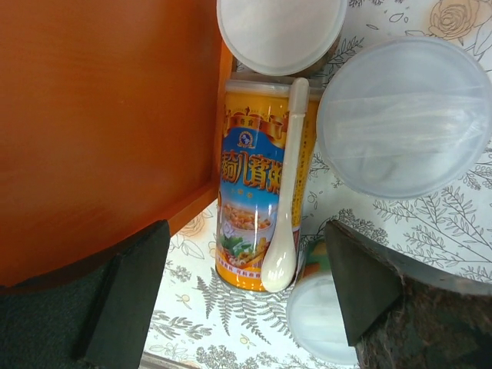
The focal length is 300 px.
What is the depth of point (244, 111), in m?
0.175
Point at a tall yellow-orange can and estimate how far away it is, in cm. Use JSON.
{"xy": [257, 114], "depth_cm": 17.2}
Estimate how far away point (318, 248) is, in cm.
23.2
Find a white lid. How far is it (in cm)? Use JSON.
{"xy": [277, 38], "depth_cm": 15.2}
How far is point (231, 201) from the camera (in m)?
0.194
